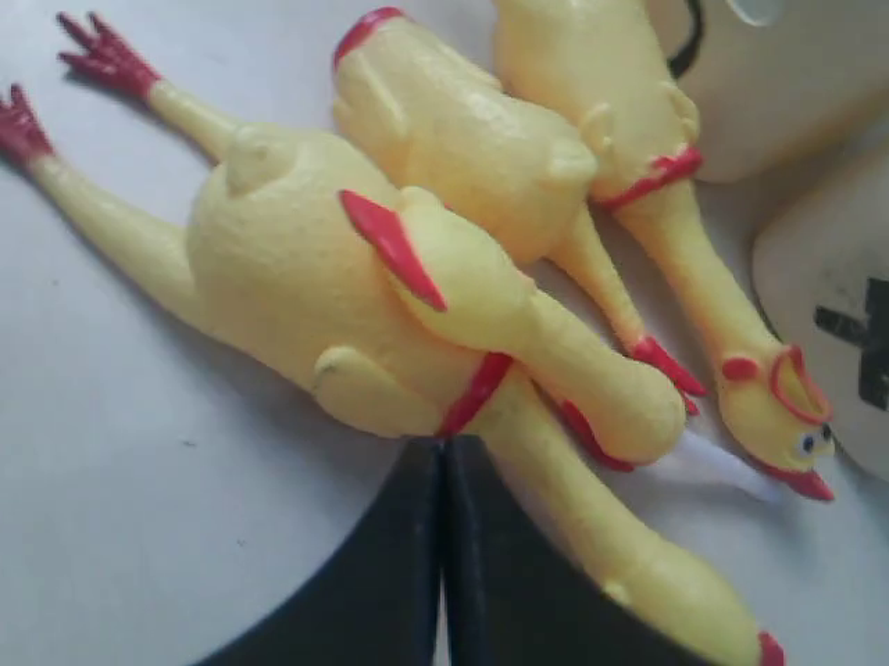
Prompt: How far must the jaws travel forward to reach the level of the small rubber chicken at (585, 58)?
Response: 23.0 cm

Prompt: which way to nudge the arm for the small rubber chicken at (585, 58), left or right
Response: right

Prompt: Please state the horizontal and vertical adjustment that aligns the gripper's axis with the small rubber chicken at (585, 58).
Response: right 6.8 cm and up 6.7 cm

